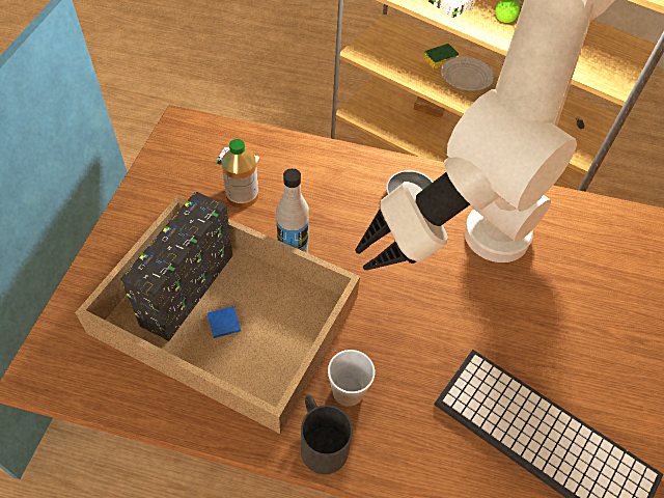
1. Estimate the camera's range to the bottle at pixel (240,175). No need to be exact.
Roughly 1.24 m from the viewpoint.
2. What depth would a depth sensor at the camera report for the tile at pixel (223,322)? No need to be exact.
1.15 m.
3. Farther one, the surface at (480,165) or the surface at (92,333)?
Probably the surface at (92,333).
